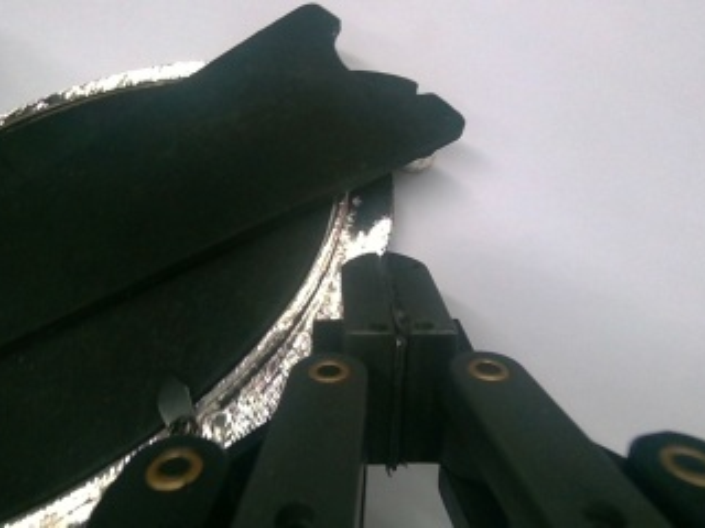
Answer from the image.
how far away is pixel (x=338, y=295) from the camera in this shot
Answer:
Depth: 95 mm.
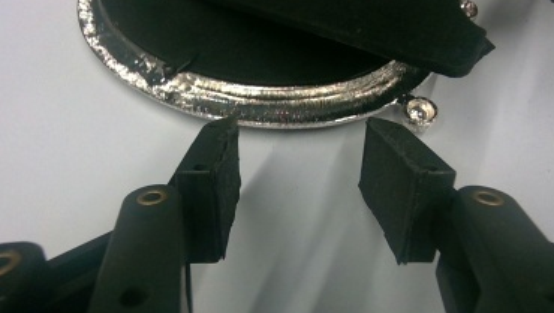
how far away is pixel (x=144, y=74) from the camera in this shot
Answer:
Depth: 130 mm.
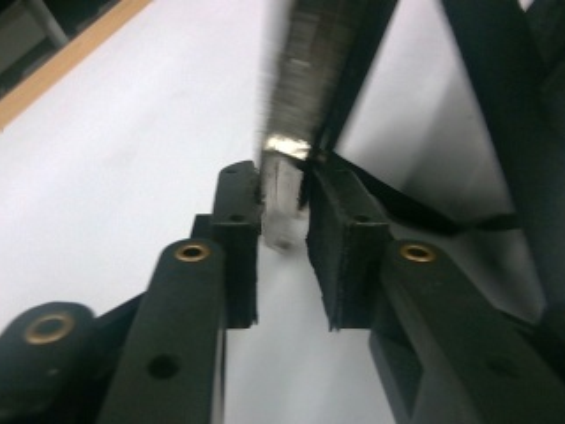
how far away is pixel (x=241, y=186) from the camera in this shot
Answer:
Depth: 99 mm.
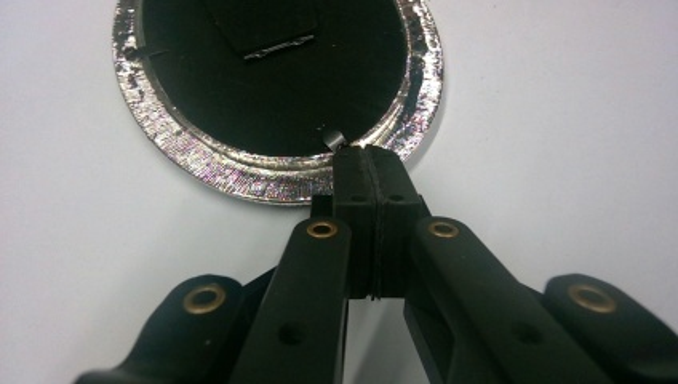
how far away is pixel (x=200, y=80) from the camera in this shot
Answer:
Depth: 124 mm.
